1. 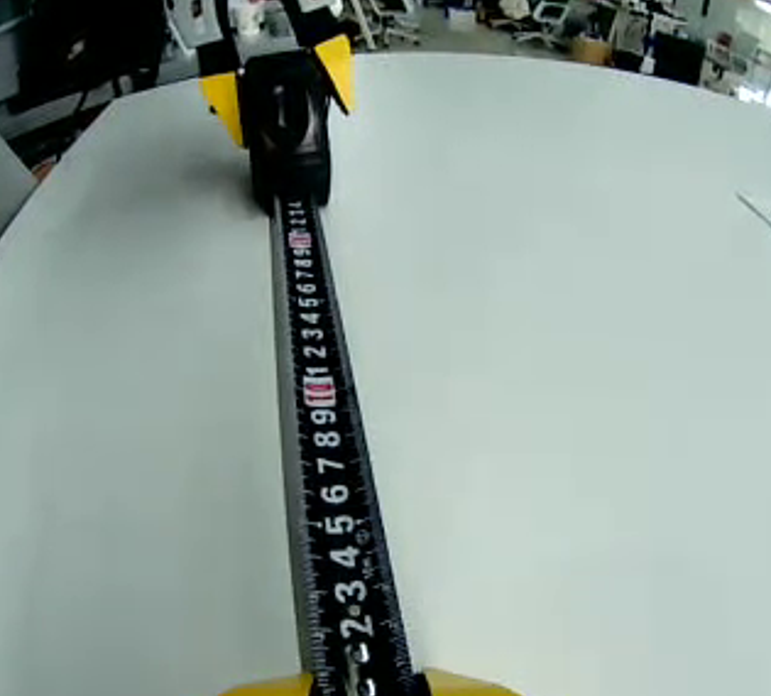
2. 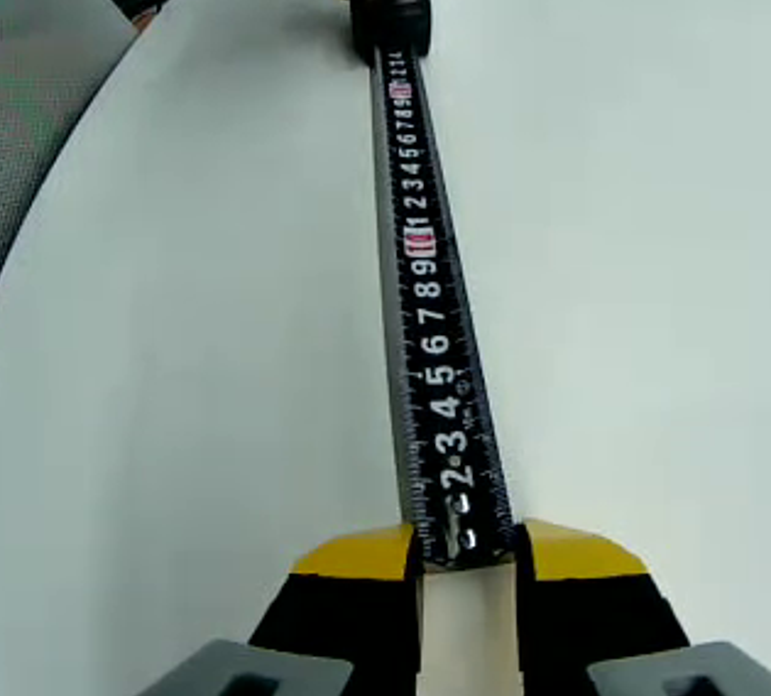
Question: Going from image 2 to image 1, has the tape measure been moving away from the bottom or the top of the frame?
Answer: The top

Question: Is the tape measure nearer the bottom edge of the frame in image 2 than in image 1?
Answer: No

